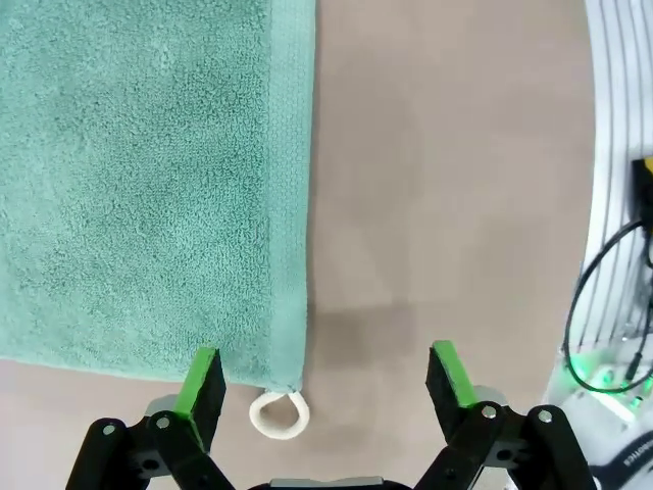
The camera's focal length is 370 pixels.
Relative to the camera, the surface at x=624, y=347 sits at a depth of 35 centimetres.
The surface at x=58, y=238 has a depth from the camera of 14 centimetres.
The distance between the camera and the surface at x=15, y=283 comes out to 14 centimetres.
The surface at x=495, y=204 appears at a camera distance of 15 centimetres.
Comparing the surface at x=465, y=408 with the surface at x=534, y=29, the object at greater depth is the surface at x=534, y=29.
